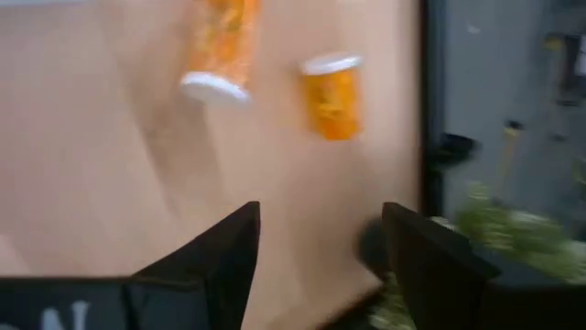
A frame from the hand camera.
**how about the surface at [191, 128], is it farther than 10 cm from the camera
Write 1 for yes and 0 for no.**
1

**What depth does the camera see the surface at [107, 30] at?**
roughly 18.3 cm

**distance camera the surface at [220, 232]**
roughly 7.9 cm

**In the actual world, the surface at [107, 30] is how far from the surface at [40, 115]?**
roughly 6.5 cm

